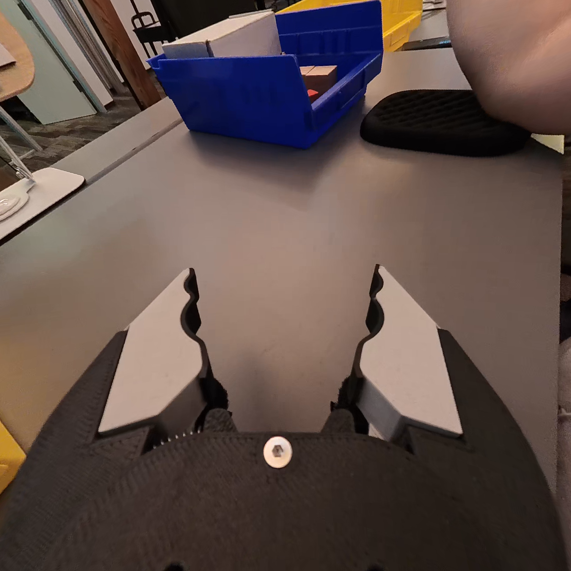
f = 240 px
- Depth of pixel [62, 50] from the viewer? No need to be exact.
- 271cm
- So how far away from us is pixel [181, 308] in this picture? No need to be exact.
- 10cm
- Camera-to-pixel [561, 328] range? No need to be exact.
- 23cm
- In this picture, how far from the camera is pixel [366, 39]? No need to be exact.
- 36cm
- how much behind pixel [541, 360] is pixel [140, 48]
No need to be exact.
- 325cm
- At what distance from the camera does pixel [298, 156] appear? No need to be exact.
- 33cm
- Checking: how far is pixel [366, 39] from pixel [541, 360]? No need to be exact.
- 47cm
